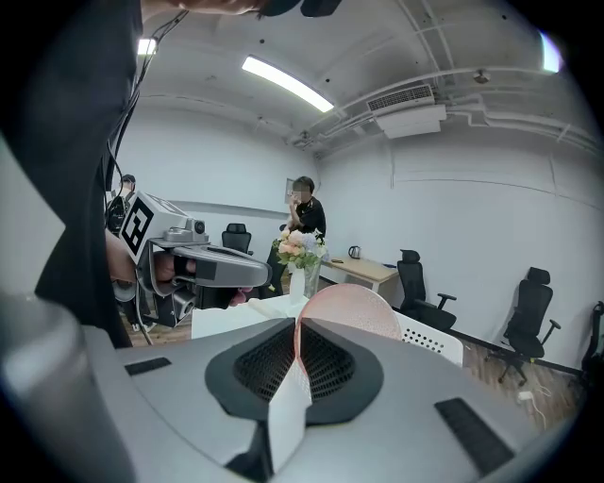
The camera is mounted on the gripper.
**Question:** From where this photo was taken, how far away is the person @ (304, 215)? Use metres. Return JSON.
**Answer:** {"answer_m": 1.57}

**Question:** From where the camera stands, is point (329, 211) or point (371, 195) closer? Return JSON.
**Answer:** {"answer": "point (371, 195)"}

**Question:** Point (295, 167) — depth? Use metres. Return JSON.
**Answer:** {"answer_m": 2.98}

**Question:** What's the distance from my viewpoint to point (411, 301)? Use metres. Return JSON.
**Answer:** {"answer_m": 1.33}

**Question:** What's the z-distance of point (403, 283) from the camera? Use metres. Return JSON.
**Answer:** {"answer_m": 1.42}

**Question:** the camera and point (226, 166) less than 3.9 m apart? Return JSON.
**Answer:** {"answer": true}

